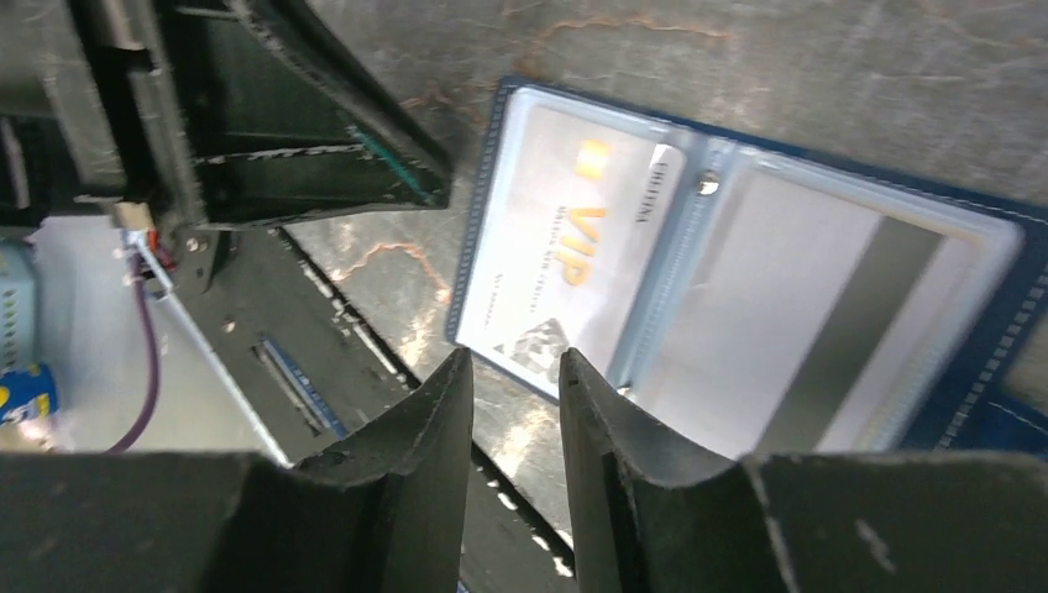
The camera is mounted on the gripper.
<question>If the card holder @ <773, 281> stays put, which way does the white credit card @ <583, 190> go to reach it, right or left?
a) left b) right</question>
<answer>b)</answer>
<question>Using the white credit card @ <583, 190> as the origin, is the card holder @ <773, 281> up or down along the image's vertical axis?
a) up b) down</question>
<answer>b)</answer>
